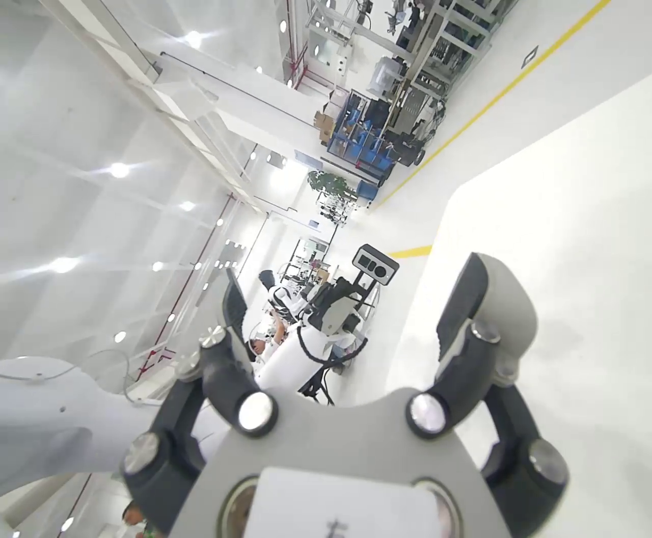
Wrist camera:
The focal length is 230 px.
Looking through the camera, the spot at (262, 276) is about 121.7 in away.
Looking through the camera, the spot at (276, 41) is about 222.4 in away.
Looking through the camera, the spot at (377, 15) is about 138.6 in away.
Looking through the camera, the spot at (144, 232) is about 195.5 in away.
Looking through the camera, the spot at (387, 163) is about 205.2 in away.
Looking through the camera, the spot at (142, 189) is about 184.1 in away.
